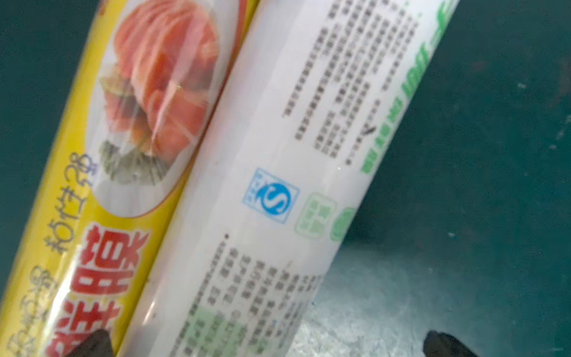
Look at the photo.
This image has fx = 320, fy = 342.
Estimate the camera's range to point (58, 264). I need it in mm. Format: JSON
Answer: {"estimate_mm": 81}
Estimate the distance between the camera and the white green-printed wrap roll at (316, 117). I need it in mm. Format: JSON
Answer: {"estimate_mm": 72}
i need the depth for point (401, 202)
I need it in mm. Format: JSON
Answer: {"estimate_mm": 118}
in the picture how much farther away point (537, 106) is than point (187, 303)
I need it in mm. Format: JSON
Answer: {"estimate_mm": 35}
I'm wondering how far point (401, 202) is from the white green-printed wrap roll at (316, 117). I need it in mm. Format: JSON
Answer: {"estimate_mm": 61}
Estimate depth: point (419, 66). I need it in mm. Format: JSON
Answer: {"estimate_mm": 78}
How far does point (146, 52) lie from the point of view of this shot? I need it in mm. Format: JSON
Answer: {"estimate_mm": 75}
